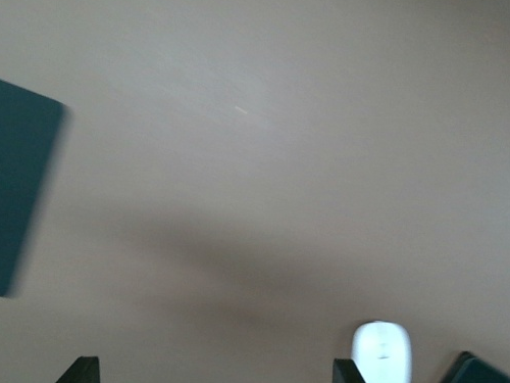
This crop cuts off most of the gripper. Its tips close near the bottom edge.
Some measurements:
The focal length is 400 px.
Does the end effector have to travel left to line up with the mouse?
Nope

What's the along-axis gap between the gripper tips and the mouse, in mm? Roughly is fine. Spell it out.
Two hundred forty-eight millimetres

